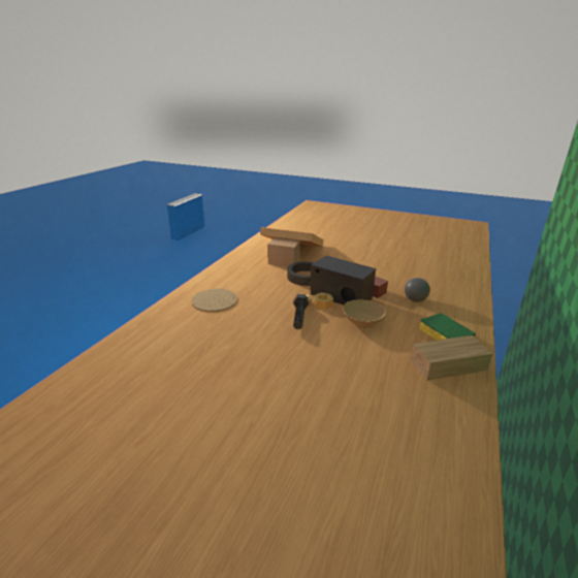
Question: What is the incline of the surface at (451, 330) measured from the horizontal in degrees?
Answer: 1°

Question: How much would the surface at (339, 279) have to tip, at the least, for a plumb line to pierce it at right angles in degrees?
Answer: 89°

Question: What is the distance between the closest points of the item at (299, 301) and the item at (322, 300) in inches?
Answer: 0.5 inches

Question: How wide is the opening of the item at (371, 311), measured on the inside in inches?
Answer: 3.4 inches

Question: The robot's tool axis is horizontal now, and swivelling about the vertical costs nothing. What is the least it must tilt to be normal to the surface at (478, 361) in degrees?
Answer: 1°

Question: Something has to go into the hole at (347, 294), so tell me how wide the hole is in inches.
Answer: 1.5 inches

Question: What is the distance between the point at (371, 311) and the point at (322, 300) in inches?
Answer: 4.2 inches

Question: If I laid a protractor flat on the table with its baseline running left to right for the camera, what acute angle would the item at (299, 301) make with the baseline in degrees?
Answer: 85°

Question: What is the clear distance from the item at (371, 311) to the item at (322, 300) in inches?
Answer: 1.7 inches

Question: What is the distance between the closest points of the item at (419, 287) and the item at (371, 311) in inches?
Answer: 3.9 inches

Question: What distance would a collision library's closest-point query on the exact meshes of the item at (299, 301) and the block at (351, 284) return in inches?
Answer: 2.0 inches

